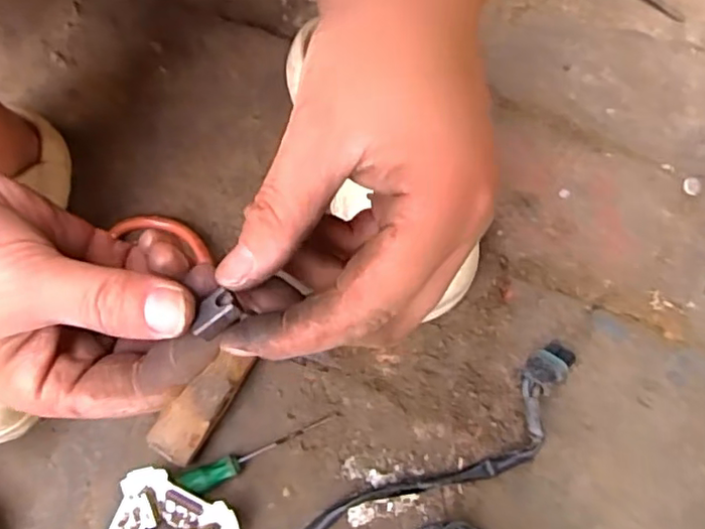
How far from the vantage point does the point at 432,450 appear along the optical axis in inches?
18.73

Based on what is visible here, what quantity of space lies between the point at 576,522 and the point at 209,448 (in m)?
0.277

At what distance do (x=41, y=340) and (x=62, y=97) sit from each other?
1.251 feet

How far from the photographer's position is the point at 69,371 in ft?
0.689

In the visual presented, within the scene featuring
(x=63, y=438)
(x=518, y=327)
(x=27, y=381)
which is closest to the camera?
(x=27, y=381)

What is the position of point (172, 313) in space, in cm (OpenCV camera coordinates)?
(-5.5, 1.5, 18.9)

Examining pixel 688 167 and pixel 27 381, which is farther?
pixel 688 167

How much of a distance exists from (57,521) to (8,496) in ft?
0.138

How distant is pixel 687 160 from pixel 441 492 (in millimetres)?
345

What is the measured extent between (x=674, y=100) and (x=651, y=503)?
33.6 centimetres

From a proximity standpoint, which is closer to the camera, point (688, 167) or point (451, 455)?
point (451, 455)

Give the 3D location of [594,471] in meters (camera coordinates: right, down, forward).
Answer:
(0.182, 0.156, 0.478)

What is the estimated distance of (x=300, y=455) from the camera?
0.466 metres

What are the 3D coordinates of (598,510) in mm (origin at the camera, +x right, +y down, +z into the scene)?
(182, 183, 471)

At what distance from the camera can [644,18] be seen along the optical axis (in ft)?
1.887

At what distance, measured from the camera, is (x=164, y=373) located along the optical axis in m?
0.204

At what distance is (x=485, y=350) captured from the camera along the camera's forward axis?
1.629 ft

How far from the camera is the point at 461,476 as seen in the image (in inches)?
18.33

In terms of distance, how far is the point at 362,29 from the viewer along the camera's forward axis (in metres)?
0.187

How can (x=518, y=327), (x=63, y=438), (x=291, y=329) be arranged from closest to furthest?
(x=291, y=329) < (x=63, y=438) < (x=518, y=327)

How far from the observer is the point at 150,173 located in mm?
511

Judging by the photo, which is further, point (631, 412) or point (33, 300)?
point (631, 412)

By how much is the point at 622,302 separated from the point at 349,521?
27.6 centimetres
